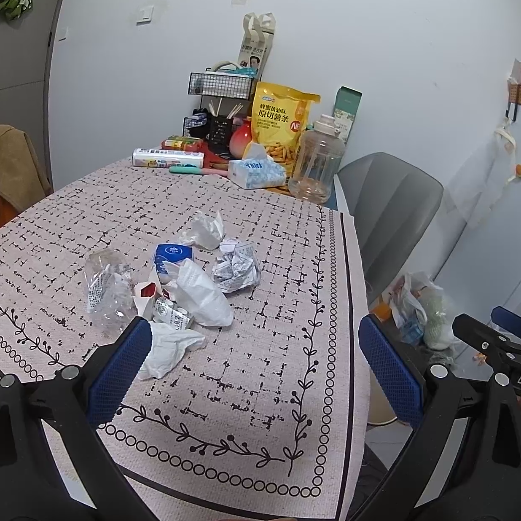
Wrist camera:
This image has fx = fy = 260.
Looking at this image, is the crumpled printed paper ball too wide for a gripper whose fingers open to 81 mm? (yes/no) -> No.
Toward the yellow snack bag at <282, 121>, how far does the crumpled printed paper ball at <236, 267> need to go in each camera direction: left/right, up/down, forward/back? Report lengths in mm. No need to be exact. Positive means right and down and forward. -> (110, -413, 417)
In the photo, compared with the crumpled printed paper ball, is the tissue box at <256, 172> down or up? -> up
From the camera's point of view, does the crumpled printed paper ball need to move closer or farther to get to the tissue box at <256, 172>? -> farther
